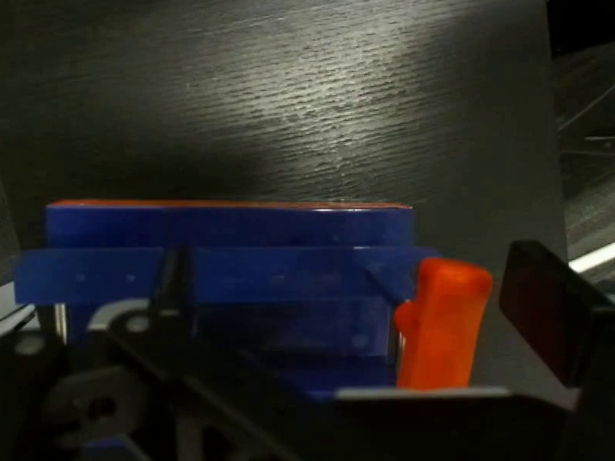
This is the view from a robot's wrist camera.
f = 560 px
How much greater is the camera distance to point x=87, y=198 than to point x=466, y=292? 14.2 cm
Give an estimate of the distance between point x=64, y=171 and point x=11, y=173. 2.9 cm
Is it more than 55 cm from the camera to point x=11, y=173? Nope
What's the depth of point x=131, y=59 in this frame? 30.2 cm
How far off is point x=64, y=171 from whoever took this picture? 30.6 cm
How far off is point x=555, y=203 from whoever took this picture? 34.6 cm
